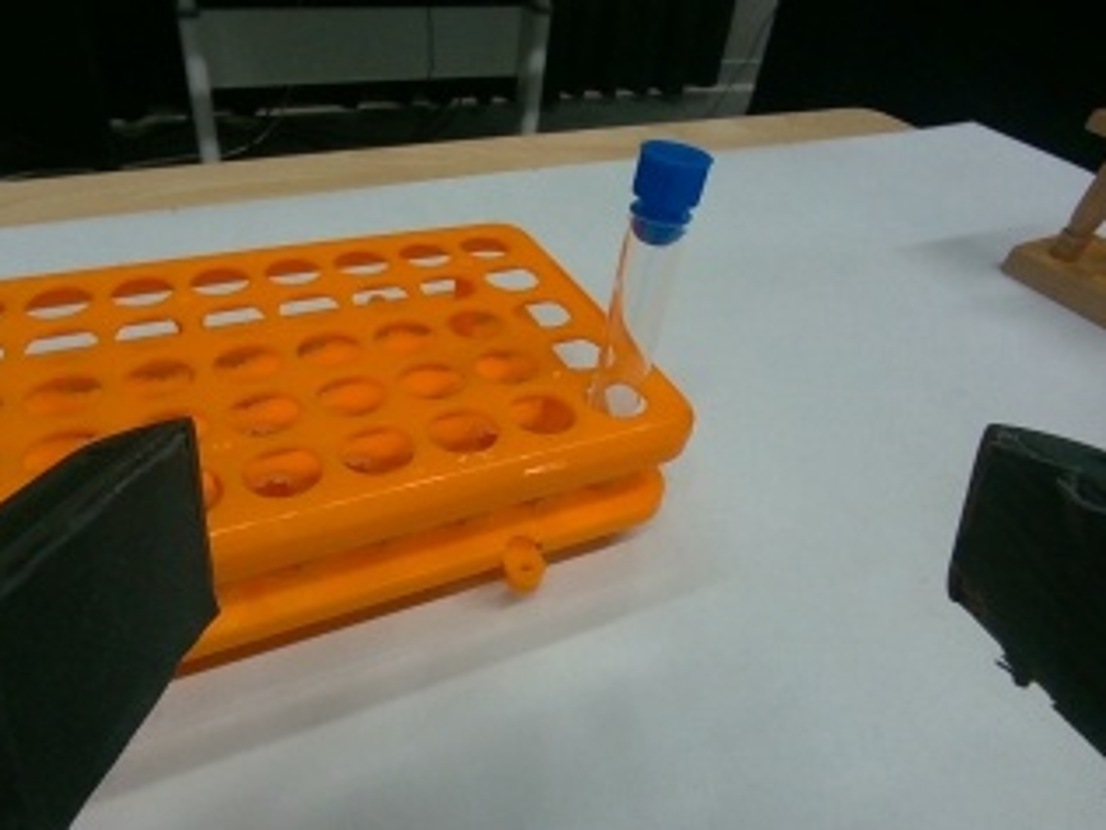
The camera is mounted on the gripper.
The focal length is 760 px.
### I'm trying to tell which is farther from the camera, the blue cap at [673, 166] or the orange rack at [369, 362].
The orange rack.

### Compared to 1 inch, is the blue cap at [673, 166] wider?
Nope.

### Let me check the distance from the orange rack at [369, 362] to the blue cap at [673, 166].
Around 96 millimetres.

